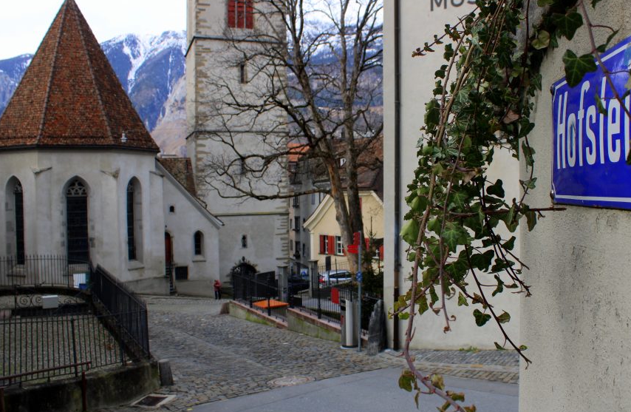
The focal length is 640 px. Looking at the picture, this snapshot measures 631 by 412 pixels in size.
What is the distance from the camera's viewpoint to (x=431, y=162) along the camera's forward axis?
2.39 meters

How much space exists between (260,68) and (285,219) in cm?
2028

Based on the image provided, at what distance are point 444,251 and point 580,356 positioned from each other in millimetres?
625

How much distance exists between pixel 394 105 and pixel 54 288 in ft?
55.7

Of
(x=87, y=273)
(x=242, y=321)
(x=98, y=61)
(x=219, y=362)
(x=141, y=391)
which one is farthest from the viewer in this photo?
(x=98, y=61)

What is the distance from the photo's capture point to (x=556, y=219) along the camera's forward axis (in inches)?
95.9

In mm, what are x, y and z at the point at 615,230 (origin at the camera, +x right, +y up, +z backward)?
(890, -72, -1859)

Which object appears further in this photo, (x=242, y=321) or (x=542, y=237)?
(x=242, y=321)

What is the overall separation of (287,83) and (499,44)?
2466 centimetres

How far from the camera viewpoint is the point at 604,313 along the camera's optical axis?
6.35 ft

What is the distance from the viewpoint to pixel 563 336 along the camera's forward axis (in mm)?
2351

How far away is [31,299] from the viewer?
58.0 ft

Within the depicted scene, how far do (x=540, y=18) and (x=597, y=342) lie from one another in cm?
121

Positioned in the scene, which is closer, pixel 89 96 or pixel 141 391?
pixel 141 391

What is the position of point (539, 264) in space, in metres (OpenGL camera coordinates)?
(0.95, -0.25, -2.66)

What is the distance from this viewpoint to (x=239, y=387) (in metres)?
11.1

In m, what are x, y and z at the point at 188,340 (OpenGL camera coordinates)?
(-3.26, -3.44, -16.55)

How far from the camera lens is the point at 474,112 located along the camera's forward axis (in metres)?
2.37

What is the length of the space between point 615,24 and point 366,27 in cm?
2426

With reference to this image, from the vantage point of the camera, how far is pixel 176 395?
1070 centimetres

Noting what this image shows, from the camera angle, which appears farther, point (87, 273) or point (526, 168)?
point (87, 273)

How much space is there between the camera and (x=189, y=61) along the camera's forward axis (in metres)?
41.7

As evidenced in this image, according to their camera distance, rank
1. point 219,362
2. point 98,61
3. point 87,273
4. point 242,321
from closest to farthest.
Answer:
point 219,362 < point 242,321 < point 87,273 < point 98,61
